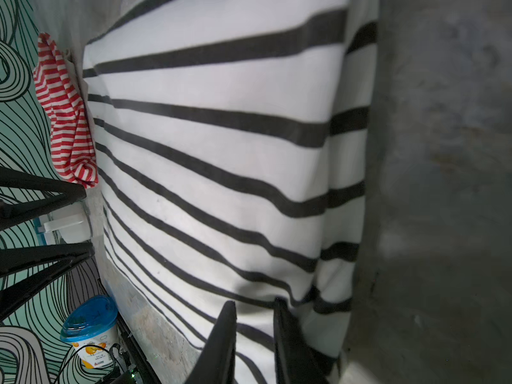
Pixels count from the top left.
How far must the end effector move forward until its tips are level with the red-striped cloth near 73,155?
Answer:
About 20.9 centimetres.
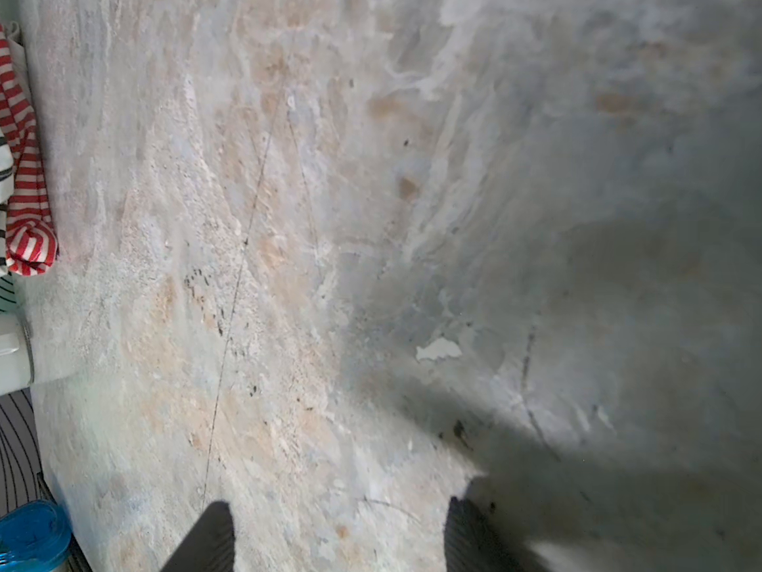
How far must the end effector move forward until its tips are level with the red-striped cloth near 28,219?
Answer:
About 23.9 centimetres.
